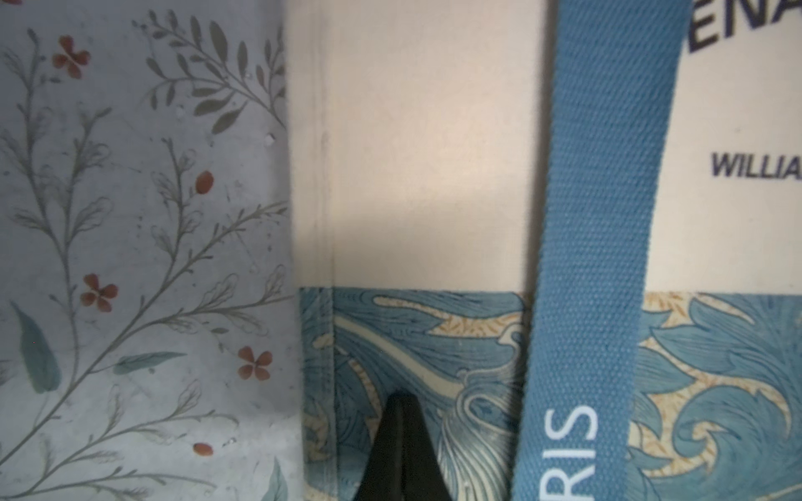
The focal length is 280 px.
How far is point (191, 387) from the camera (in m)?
0.109
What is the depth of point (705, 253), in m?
0.088
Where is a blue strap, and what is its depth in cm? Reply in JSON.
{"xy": [619, 39], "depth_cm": 7.7}
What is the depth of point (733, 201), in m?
0.085
